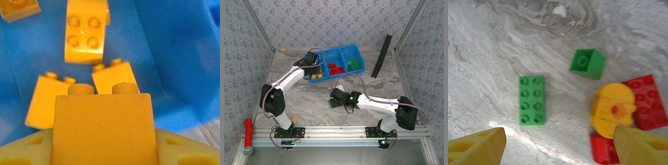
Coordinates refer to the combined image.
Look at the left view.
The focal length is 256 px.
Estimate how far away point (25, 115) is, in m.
0.219
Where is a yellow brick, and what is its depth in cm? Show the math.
Position in the image: (103, 140)
Edges: (52, 140), (155, 137)
Size in pixels = √((155 − 52)² + (140 − 137)²) = 103 px
Real size ≈ 3.0 cm
Distance from the camera = focal length × real size ÷ size in pixels = 256 × 3.0 ÷ 103 = 7.5 cm
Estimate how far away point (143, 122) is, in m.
0.075
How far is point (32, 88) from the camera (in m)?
0.227
